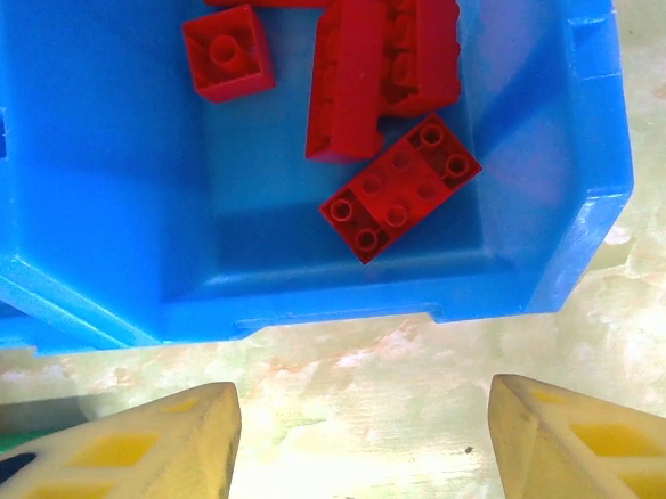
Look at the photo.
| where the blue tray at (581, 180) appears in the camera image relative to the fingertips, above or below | above |
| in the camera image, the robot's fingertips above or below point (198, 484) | above |
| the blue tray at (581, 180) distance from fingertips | 6.5cm |
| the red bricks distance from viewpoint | 18.7cm |
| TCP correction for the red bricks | right: 1.7cm; up: 0.9cm |
